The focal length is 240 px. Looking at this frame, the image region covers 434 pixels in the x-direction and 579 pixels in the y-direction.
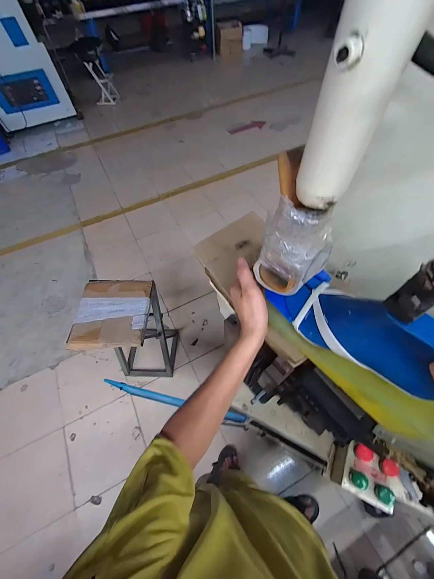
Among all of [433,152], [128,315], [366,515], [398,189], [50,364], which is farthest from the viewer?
[50,364]

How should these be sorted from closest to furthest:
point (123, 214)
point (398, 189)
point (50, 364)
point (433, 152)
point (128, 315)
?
1. point (433, 152)
2. point (398, 189)
3. point (128, 315)
4. point (50, 364)
5. point (123, 214)

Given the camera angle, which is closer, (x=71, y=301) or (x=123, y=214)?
(x=71, y=301)

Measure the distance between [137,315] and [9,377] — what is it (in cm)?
113.8

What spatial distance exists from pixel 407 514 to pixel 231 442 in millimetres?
824

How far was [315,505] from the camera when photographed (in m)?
1.084

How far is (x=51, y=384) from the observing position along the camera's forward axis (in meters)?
1.421

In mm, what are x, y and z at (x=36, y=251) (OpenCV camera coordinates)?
(-1533, -322, 2022)

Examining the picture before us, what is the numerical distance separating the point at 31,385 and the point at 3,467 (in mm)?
400

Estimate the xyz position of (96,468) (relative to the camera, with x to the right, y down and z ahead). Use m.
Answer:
(-0.608, 0.907, 1.203)

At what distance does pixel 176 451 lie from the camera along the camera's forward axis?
13.26 inches

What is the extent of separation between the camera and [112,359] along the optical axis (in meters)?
1.495

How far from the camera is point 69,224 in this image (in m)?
2.117

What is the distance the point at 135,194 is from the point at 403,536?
2931mm

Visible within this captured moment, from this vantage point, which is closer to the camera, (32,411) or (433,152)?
(433,152)

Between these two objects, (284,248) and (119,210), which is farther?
(119,210)

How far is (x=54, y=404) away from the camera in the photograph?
4.483ft

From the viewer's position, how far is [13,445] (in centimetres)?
123.3

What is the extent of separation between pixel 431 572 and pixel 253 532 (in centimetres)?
136.4

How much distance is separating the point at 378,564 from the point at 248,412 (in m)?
1.007

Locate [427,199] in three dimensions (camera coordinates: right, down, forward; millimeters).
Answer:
(388, -166, 439)

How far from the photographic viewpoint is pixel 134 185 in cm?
244.9

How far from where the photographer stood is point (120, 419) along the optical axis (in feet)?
4.396
